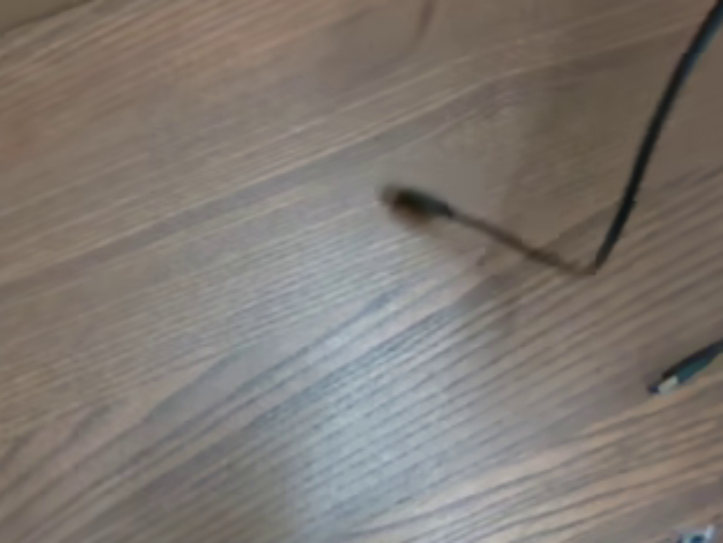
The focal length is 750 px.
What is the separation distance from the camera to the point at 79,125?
18.56 inches

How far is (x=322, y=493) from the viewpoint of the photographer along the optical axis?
0.42 m

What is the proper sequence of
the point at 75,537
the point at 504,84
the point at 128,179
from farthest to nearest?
the point at 504,84 → the point at 128,179 → the point at 75,537

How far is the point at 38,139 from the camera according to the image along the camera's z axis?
467 millimetres

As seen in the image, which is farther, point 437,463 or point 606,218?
point 606,218

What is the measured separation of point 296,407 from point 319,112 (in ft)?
0.62

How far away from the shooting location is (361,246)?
1.521 ft

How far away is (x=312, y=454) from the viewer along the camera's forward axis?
1.398ft

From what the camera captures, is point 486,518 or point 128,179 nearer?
point 486,518

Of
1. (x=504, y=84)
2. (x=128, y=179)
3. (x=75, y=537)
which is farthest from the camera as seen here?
(x=504, y=84)

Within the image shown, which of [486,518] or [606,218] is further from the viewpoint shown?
[606,218]

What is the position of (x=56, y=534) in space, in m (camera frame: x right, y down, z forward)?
(-0.172, 0.148, 0.401)

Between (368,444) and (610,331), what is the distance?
0.16 meters

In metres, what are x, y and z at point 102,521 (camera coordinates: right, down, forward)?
(-0.146, 0.141, 0.405)

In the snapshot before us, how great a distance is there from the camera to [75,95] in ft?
1.56

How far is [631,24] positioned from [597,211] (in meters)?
0.14

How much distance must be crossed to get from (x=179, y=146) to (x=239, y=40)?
8.4cm

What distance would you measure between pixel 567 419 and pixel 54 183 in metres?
0.34

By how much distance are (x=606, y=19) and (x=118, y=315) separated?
0.37 m

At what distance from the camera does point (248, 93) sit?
0.49m

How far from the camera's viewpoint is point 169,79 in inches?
19.09

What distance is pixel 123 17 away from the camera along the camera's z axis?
19.48 inches

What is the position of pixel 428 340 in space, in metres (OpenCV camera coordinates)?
(0.039, 0.042, 0.450)
